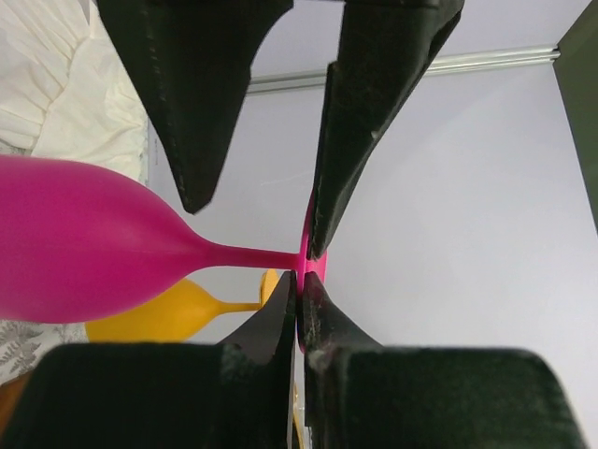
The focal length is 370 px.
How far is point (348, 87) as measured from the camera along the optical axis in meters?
0.09

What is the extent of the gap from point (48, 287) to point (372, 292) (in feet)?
2.13

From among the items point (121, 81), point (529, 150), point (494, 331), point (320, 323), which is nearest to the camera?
point (320, 323)

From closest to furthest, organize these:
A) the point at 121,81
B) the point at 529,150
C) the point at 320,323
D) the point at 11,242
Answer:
the point at 320,323
the point at 11,242
the point at 121,81
the point at 529,150

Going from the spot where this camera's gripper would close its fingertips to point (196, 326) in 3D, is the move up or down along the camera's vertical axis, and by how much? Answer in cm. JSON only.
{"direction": "down", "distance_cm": 7.5}

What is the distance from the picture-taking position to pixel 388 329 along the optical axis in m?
0.71

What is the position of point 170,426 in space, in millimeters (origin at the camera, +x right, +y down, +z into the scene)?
(-11, 16, 30)

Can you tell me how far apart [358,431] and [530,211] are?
0.86 metres

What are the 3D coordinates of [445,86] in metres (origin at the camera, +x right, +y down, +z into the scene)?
(0.327, -0.325, 0.831)

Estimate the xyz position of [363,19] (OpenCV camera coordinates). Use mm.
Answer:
(14, -48, 83)

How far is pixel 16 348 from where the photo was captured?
1.234 ft

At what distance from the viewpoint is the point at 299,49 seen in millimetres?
746

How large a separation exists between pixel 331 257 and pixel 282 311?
0.65 m

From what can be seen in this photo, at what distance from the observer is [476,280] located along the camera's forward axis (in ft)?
2.38

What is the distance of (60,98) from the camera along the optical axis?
1.411 ft

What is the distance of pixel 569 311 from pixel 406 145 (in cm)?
46.0

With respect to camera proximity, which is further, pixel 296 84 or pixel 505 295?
pixel 296 84

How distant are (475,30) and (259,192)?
55.6 centimetres

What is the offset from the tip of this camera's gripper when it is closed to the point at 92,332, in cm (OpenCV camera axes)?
(-18.9, 7.5, 17.8)

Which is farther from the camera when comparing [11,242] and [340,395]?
[11,242]

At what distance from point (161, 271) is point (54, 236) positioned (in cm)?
4.0

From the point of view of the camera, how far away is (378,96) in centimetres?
9.1

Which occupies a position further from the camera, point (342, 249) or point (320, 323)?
point (342, 249)

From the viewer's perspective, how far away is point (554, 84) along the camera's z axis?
81.8 centimetres

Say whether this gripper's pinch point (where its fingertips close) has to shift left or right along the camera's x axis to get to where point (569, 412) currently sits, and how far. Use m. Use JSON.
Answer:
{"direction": "right", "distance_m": 0.024}

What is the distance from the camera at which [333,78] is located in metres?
0.09

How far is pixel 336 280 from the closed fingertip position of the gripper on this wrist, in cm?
59.7
